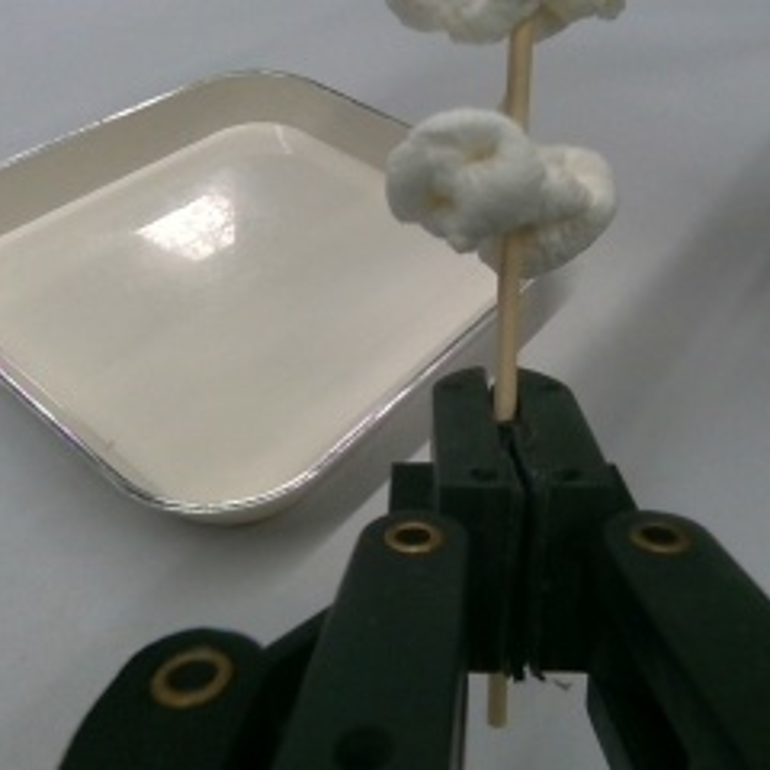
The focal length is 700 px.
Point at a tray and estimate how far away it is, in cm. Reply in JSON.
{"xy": [174, 271], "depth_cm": 20.7}
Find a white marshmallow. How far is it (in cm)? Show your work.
Position in the image: (463, 168)
Edges: (432, 116), (492, 237)
Apparent span = sqrt((492 - 432)^2 + (237 - 116)^2) = 135 px
Actual span ≈ 1.8 cm
Depth = focal length * actual span / apparent span = 700 * 1.8 / 135 = 9.3 cm
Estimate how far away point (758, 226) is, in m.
0.25
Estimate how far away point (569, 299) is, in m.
0.21
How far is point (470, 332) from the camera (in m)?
0.19
